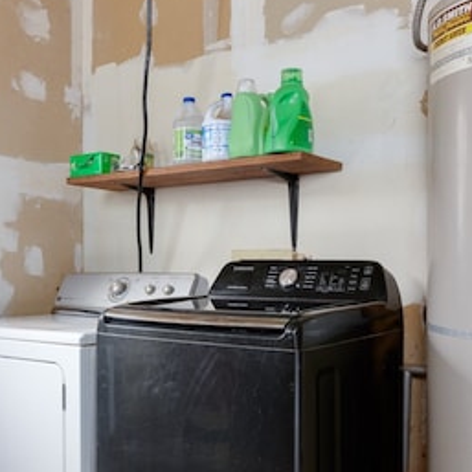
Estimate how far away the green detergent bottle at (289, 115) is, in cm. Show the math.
Edges: (289, 67), (288, 153)
Actual size ≈ 27.7 cm
Size in pixels = √((289 − 288)² + (153 − 67)²) = 86 px
Focal length ≈ 620 px
Depth = focal length × actual size ÷ size in pixels = 620 × 27.7 ÷ 86 = 199.7 cm
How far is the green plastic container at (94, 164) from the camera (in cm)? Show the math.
Edges: (69, 166), (119, 161)
Actual size ≈ 20.5 cm
Size in pixels = √((119 − 69)² + (166 − 161)²) = 50 px
Depth = focal length × actual size ÷ size in pixels = 620 × 20.5 ÷ 50 = 254.2 cm
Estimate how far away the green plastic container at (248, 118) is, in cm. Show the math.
Edges: (252, 79), (244, 157)
Actual size ≈ 26.4 cm
Size in pixels = √((252 − 244)² + (157 − 79)²) = 78 px
Depth = focal length × actual size ÷ size in pixels = 620 × 26.4 ÷ 78 = 209.8 cm
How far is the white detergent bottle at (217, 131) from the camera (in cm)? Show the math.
Edges: (222, 92), (218, 160)
Actual size ≈ 23.7 cm
Size in pixels = √((222 − 218)² + (160 − 92)²) = 68 px
Depth = focal length × actual size ÷ size in pixels = 620 × 23.7 ÷ 68 = 216.1 cm
